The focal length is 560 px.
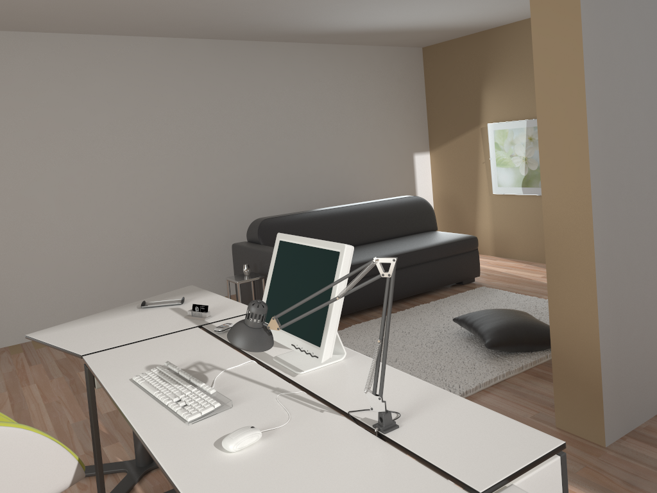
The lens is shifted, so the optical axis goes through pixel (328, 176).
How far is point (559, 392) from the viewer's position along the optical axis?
2709 millimetres

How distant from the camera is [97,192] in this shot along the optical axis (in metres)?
5.12

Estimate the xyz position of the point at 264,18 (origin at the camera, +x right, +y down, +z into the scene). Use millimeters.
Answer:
(-566, -1404, 5010)

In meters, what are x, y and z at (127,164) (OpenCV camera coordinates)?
(-1.88, -0.12, 5.26)

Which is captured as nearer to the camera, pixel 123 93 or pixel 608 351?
pixel 608 351

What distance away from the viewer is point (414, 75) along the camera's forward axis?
724 centimetres

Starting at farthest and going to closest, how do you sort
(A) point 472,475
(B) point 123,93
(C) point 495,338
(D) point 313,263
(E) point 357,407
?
(B) point 123,93, (C) point 495,338, (D) point 313,263, (E) point 357,407, (A) point 472,475

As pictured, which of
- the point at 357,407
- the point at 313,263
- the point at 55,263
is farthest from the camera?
the point at 55,263

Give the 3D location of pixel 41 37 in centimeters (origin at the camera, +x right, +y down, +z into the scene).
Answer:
(-247, -120, 487)

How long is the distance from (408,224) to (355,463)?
4537 mm

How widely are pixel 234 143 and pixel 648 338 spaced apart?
4.17m

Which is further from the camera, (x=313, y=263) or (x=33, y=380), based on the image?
(x=33, y=380)

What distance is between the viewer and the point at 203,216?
5672mm

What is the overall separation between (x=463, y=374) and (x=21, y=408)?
8.85ft

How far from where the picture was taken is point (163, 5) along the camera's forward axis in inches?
171

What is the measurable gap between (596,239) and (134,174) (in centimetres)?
412

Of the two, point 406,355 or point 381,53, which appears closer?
point 406,355

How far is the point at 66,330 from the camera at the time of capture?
263cm

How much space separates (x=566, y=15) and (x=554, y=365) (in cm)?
164

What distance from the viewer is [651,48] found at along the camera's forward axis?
2761 millimetres

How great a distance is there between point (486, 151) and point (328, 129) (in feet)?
6.14

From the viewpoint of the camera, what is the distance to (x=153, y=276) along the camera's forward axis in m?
5.40

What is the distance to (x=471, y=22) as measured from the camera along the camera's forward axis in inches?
233
